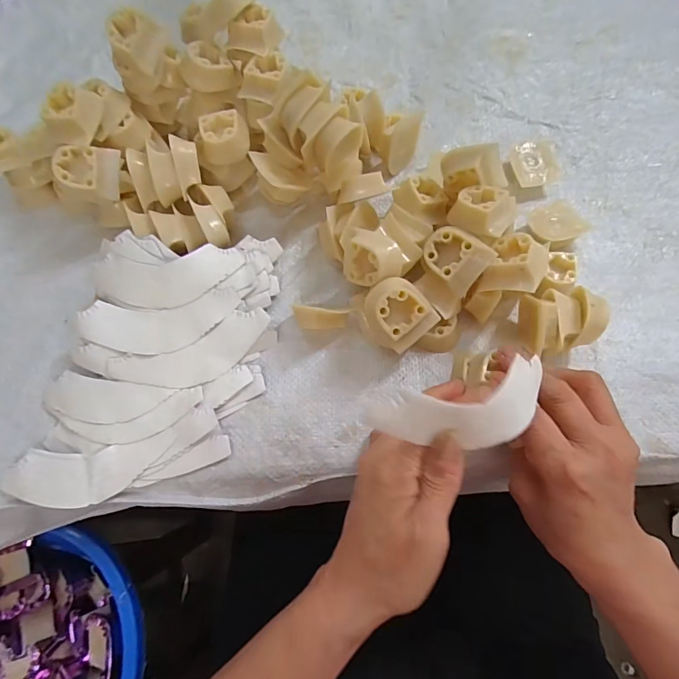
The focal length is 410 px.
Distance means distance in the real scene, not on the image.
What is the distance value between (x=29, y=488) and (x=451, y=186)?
0.36 metres

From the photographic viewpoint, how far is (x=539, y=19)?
0.43m

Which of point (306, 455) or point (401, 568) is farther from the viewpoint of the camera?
point (306, 455)

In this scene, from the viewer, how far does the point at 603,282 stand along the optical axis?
0.33 metres

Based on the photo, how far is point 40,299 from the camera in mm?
338

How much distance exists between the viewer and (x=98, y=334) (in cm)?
29.2

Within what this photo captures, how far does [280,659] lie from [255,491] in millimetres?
106

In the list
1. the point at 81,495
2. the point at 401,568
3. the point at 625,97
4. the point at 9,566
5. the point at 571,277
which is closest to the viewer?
the point at 401,568

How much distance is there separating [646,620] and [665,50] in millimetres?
518

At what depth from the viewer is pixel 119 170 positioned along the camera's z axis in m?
0.32

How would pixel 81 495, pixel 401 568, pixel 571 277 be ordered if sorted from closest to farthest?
1. pixel 401 568
2. pixel 81 495
3. pixel 571 277

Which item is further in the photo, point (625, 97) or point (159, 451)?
point (625, 97)

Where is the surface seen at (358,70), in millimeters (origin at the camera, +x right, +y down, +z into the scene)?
(19, -276, 421)

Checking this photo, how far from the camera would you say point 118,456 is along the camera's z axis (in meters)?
0.28

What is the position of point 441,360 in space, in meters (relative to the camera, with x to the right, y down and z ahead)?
(0.078, 0.016, 0.313)

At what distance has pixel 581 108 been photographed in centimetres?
39.7

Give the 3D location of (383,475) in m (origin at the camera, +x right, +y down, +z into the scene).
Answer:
(0.023, 0.071, 0.216)

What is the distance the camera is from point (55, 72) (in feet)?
1.42

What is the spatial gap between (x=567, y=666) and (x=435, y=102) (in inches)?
19.79

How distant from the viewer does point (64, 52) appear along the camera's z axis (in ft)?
1.44

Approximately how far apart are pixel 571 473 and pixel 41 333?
1.265ft

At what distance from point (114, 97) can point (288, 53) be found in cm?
19.8
